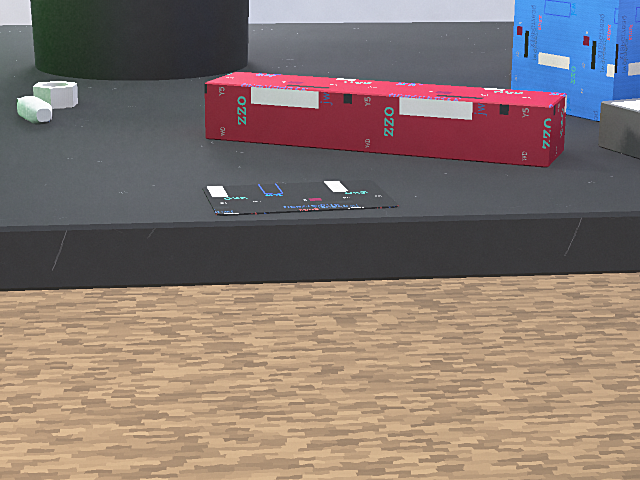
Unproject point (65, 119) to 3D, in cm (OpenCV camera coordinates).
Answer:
(-15.7, -7.4, 83.1)

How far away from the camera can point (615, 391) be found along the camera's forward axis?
2784 millimetres

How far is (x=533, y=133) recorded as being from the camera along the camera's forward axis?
0.707m

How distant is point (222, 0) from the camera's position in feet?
3.253

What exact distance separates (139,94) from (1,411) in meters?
1.868

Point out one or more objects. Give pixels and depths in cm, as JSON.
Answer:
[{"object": "card", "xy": [297, 197], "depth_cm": 64.1}, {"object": "nut", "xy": [57, 93], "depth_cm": 86.3}]

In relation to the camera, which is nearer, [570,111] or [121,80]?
[570,111]

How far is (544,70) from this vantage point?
2.839ft

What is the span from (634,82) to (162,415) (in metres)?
1.940

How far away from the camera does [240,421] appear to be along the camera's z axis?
2624 millimetres

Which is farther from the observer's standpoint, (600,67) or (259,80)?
(600,67)

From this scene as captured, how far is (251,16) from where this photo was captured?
13.840 feet

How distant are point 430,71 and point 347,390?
1.807 meters

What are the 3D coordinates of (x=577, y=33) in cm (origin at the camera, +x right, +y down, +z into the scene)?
(16.0, -12.8, 83.7)

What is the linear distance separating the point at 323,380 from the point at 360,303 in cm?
51.8

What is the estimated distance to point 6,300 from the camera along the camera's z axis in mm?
3327

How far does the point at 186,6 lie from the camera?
38.24 inches
